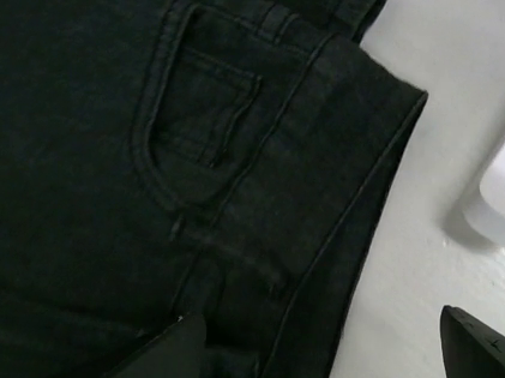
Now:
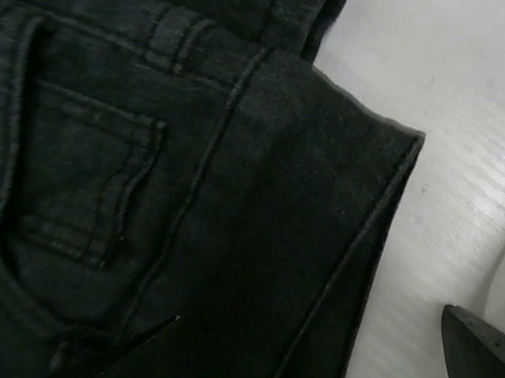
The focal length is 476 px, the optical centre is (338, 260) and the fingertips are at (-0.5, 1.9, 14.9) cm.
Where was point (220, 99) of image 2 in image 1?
[303, 60]
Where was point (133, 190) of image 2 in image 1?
[238, 116]
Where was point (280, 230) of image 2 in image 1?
[332, 148]
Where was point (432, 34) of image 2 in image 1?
[435, 34]
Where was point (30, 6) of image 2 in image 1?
out of view
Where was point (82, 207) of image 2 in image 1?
[202, 127]
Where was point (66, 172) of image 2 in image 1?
[191, 106]
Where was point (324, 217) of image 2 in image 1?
[362, 140]
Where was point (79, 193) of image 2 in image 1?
[201, 118]
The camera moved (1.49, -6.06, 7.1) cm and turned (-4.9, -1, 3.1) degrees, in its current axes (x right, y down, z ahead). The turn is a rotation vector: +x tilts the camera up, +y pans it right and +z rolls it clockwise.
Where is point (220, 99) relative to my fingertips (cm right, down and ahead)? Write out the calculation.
Same point in image 1: (303, 60)
Lens distortion: small
Corrected for the turn = (303, 60) rotated by (4.9, 1, -3.1) degrees = (298, 13)
Shift in y = 13 - 99 = -86 px
Pixels from centre = 13 - 260 = -247 px
Depth = (focal length × move down - pixels from centre × move ahead) / shift = (476 × (-6.06) - (-247) × 7.1) / (-86) = (-2884.56 - (-1753.7)) / (-86) = -1130.86 / (-86) = 13.1 cm
Right of the camera = (x - centre x) × depth / focal length = (220 - 338) × 13.1 / 476 = -3.2 cm
Down from the camera = (y - centre y) × depth / focal length = (99 - 260) × 13.1 / 476 = -4.4 cm
Offset = (right, down, depth) - fingertips = (-3.2, -4.4, 13.1) - (-0.5, 1.9, 14.9) = (-2.7, -6.3, -1.8) cm
Would closing now pinch that exact spot? no
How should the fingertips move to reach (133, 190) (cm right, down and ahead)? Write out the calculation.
Same point in image 1: (238, 116)
Lens distortion: small
Corrected for the turn = (238, 116) rotated by (4.9, 1, -3.1) degrees = (235, 77)
Shift in y = 77 - 190 = -113 px
Pixels from centre = 77 - 260 = -183 px
Depth = (focal length × move down - pixels from centre × move ahead) / shift = (476 × (-6.06) - (-183) × 7.1) / (-113) = (-2884.56 - (-1299.3)) / (-113) = -1585.26 / (-113) = 14.0 cm
Right of the camera = (x - centre x) × depth / focal length = (133 - 338) × 14.0 / 476 = -6.0 cm
Down from the camera = (y - centre y) × depth / focal length = (190 - 260) × 14.0 / 476 = -2.1 cm
Offset = (right, down, depth) - fingertips = (-6.0, -2.1, 14.0) - (-0.5, 1.9, 14.9) = (-5.5, -4.0, -0.9) cm
Would closing now pinch that exact spot? no
